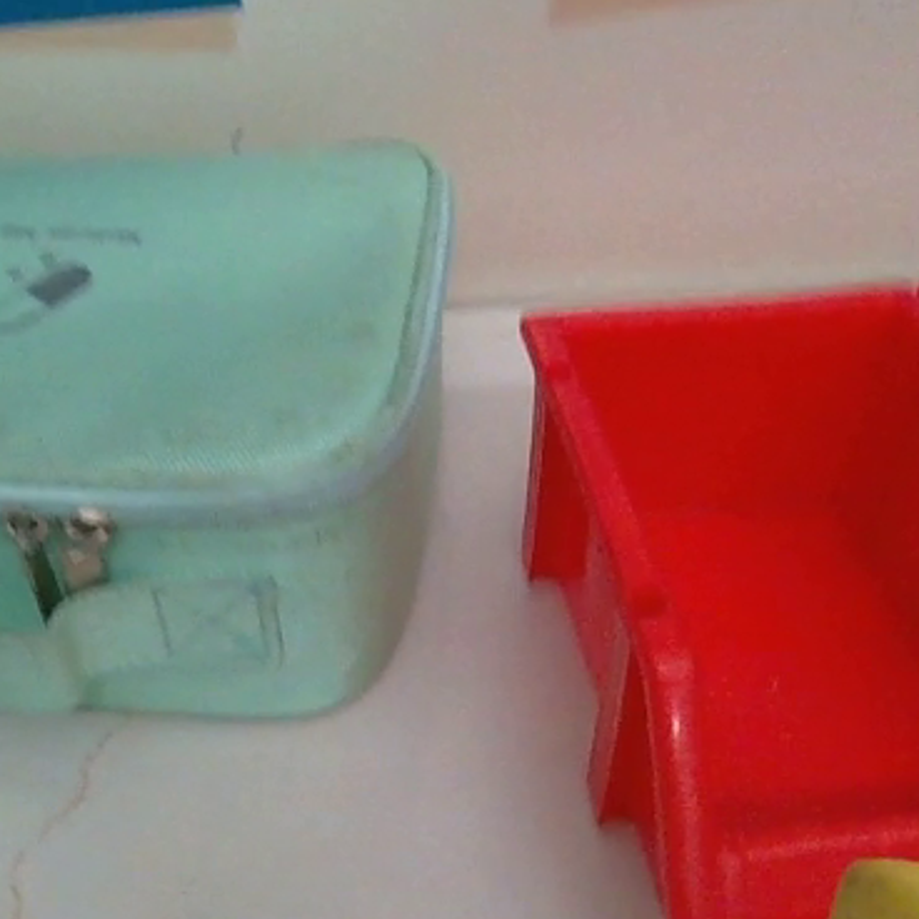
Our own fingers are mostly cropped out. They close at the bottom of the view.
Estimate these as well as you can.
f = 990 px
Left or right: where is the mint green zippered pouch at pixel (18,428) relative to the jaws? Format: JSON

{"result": "left"}

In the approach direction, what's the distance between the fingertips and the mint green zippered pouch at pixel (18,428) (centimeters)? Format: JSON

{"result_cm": 17.7}

